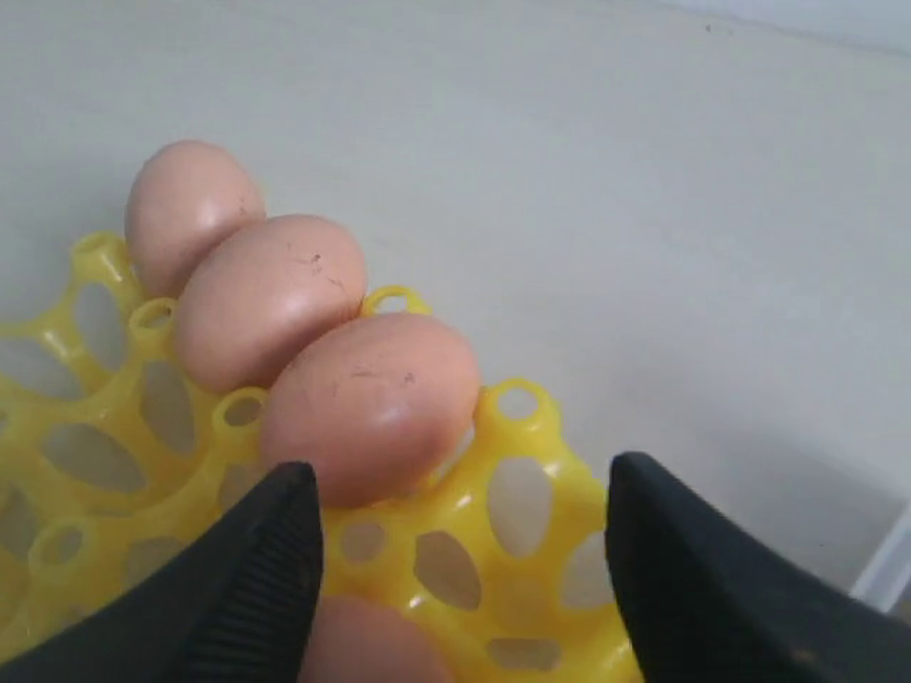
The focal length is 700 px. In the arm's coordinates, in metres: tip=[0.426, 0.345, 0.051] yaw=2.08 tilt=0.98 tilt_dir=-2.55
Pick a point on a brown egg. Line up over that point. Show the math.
Brown egg: at (286, 278)
Where the gripper would land: (479, 580)
Offset right in the image ≈ -0.044 m
Offset up in the image ≈ 0.067 m
Image right, in the arm's axes = (cos(yaw), sin(yaw)) = (cos(2.08), sin(2.08)) = (-0.487, 0.873)
Image up, in the arm's axes = (-sin(yaw), cos(yaw)) = (-0.873, -0.487)
Move = offset right × image right + offset up × image up = -0.044 × (-0.487, 0.873) + 0.067 × (-0.873, -0.487) = (-0.037, -0.071) m
New position = tip + move = (0.426, 0.345) + (-0.037, -0.071) = (0.389, 0.274) m
Length of the move = √((-0.037)² + (-0.071)²) = 0.080 m
Lined up already (within 0.02 m)? 0.080 ≥ 0.02, so no
